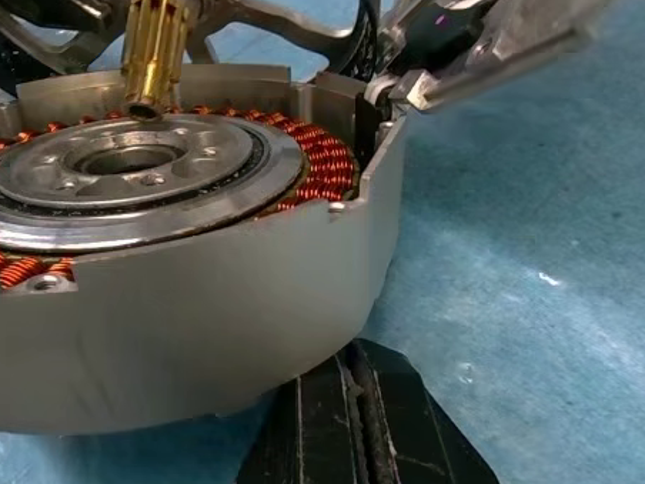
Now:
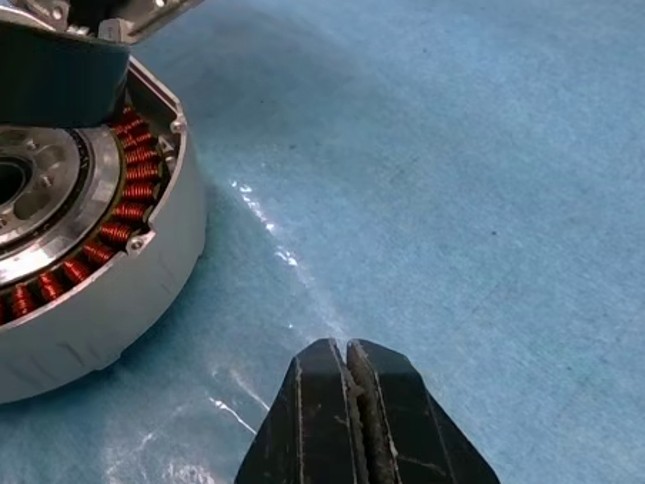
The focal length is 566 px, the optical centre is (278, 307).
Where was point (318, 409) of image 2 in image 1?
on the gripper
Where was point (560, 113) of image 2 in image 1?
out of view
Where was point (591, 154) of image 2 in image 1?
out of view
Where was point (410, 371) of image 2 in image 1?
on the gripper
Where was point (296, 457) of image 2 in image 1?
on the gripper
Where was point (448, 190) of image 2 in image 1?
out of view
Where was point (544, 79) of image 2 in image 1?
out of view
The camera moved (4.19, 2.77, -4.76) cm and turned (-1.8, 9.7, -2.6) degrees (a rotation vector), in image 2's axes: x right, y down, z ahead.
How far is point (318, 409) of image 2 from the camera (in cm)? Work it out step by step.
Same point in image 1: it moves with the camera, so can't triangulate
Depth ≈ 7.1 cm
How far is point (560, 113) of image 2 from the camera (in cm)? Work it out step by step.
Same point in image 1: out of view, so can't triangulate
Depth ≈ 15.3 cm
